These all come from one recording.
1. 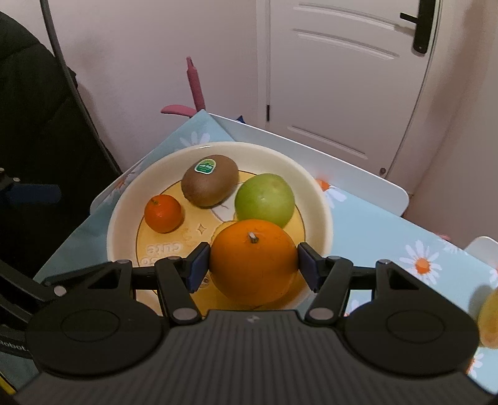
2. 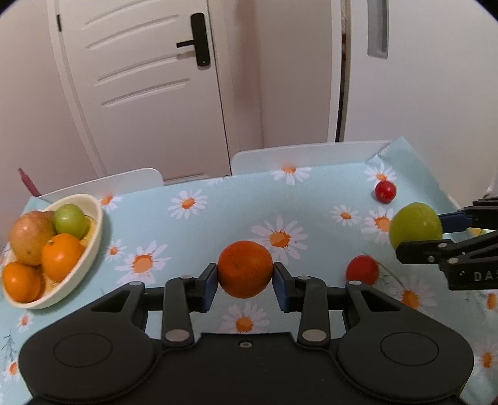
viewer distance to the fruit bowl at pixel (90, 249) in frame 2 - 8.4in
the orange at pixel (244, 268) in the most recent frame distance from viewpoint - 5.0in
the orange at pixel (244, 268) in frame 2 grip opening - 1.3in
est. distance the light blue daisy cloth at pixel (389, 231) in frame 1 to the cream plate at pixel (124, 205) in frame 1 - 10.8in
